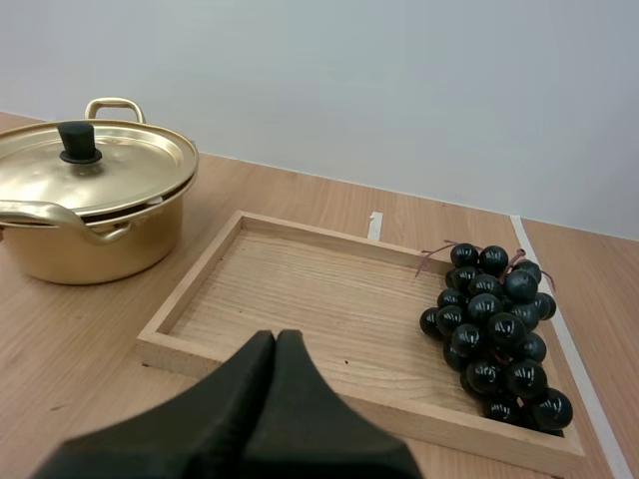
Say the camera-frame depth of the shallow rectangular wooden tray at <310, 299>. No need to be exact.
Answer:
0.30 m
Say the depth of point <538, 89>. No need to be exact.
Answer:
0.39 m
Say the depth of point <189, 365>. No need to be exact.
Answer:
0.24 m
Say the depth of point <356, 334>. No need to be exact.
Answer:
0.28 m
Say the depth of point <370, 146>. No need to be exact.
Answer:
0.46 m
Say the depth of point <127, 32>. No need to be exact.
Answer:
0.44 m
